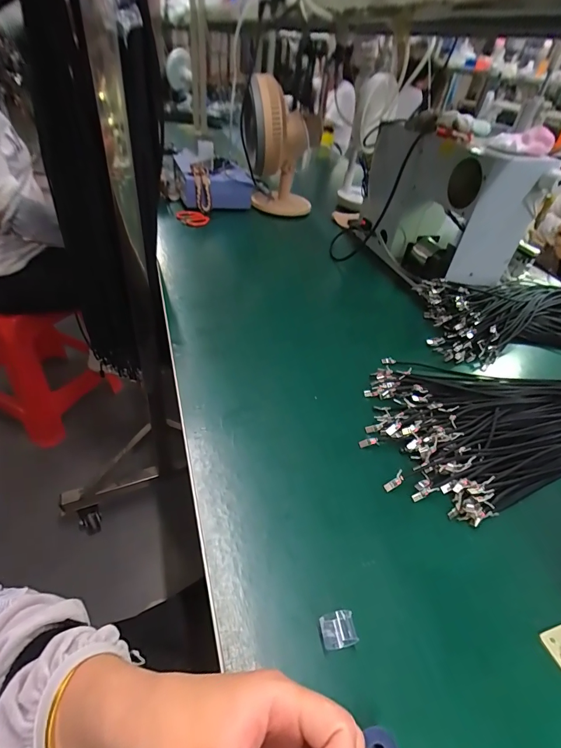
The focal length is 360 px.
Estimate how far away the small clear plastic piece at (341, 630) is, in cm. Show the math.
Edge pixels: (333, 611), (342, 649)
Actual size ≈ 3.3 cm
Size in pixels = √((342 - 333)² + (649 - 611)²) = 39 px
Depth = focal length · actual size / size in pixels = 360 · 3.3 / 39 = 30.5 cm
